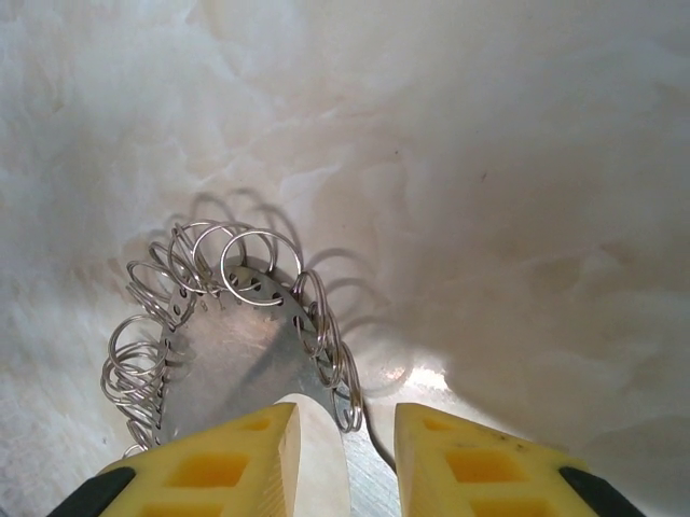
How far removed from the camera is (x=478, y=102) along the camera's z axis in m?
0.081

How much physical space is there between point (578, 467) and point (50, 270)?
25.0 cm

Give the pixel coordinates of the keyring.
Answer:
(233, 366)

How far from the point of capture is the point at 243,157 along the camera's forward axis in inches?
4.75

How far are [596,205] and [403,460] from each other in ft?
0.193

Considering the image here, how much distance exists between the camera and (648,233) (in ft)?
0.233

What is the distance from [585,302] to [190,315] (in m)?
0.126

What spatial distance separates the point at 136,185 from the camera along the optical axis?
6.11 inches

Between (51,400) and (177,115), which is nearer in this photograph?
(177,115)

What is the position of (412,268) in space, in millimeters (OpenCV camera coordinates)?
(16, 1, 98)

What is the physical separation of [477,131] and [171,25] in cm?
9.8

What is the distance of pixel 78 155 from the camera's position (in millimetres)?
175

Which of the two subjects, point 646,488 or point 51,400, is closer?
point 646,488

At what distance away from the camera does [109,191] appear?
16.7 centimetres

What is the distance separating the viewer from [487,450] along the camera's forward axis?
0.230 feet

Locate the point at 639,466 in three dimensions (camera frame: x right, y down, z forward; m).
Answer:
(0.057, 0.039, 0.081)

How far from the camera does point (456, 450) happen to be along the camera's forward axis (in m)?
0.070

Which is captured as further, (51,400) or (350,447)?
(51,400)
